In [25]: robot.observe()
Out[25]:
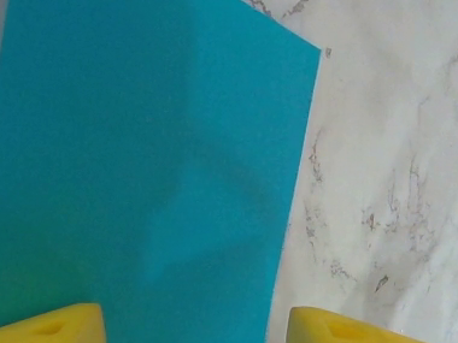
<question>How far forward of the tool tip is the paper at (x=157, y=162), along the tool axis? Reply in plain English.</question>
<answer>That'd be 2.2 cm.</answer>
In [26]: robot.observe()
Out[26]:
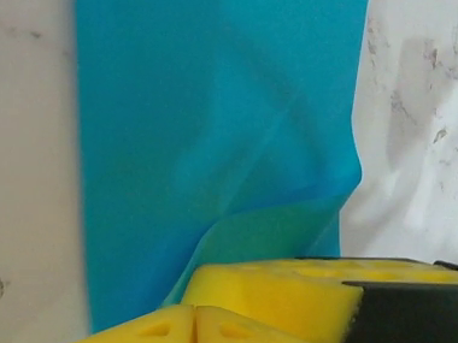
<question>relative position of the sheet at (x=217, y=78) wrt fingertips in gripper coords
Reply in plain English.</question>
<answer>The move is 0.4 cm to the right, 4.2 cm up and 3.2 cm forward.</answer>
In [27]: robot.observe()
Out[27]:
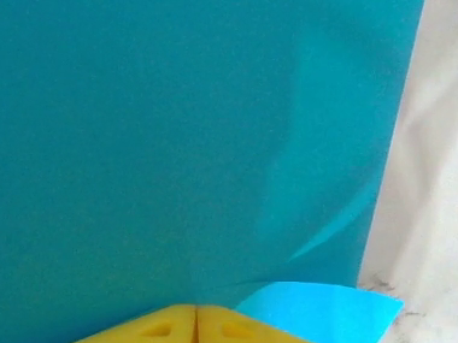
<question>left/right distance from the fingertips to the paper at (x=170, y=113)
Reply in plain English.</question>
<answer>For the paper at (x=170, y=113): 0.4 cm to the left.</answer>
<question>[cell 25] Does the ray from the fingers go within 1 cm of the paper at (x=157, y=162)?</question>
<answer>No.</answer>
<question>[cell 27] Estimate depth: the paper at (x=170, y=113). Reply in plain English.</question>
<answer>Close to 7.6 cm.</answer>
